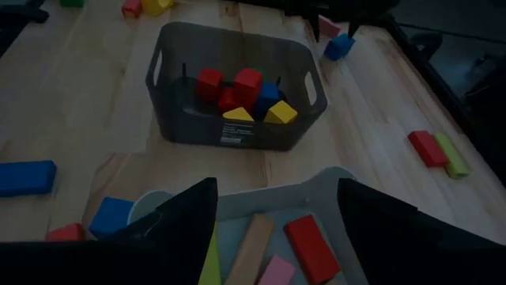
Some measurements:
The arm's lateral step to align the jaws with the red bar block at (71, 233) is 165 mm to the left.
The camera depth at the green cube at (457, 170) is 369 mm.
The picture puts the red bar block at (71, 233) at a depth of 212 mm.
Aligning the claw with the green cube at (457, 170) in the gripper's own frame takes 284 mm to the right and 111 mm down.
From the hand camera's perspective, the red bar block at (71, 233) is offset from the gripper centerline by 89 mm down.
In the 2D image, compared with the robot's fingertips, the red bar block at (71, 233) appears lower.
